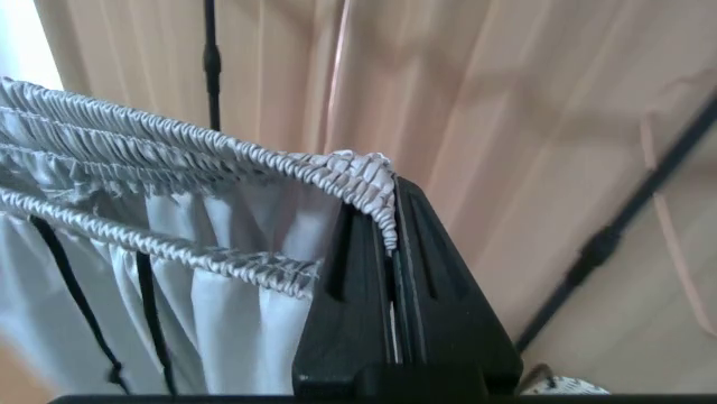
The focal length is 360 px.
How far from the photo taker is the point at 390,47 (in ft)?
2.32

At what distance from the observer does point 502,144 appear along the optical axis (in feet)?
2.33

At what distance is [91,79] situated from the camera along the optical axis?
1101 mm

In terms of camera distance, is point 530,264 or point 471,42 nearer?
point 471,42

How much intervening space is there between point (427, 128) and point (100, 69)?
1.00m

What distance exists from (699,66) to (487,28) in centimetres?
31.3

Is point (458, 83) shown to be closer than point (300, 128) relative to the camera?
Yes

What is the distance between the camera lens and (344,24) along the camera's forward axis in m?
0.69

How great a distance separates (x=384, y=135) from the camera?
0.80m

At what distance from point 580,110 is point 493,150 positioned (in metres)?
0.16

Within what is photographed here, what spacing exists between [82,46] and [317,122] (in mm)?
768

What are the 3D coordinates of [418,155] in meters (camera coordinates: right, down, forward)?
(0.134, -0.102, 0.792)

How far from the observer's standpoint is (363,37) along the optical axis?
2.347 feet

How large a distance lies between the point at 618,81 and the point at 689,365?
0.72m

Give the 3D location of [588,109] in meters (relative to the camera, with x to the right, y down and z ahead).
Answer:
(0.396, -0.159, 0.617)

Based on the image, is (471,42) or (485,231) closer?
(471,42)

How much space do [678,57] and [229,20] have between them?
2.782ft

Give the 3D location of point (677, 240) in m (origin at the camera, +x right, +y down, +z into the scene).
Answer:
(0.619, 0.074, 0.696)

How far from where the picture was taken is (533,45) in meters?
0.60

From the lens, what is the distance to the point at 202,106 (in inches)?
38.22

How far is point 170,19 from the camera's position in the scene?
0.83 m
